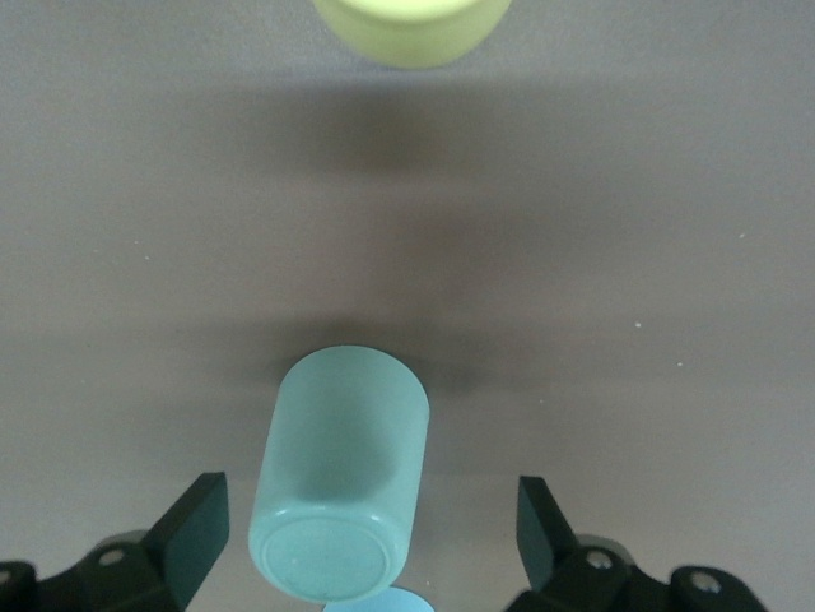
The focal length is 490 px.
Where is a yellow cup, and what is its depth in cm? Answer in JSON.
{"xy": [397, 32], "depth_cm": 11.6}
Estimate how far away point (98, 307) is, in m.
0.218
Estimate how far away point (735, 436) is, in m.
0.250
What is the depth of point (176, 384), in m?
0.237
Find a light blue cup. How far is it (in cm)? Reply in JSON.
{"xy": [340, 471], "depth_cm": 17.3}
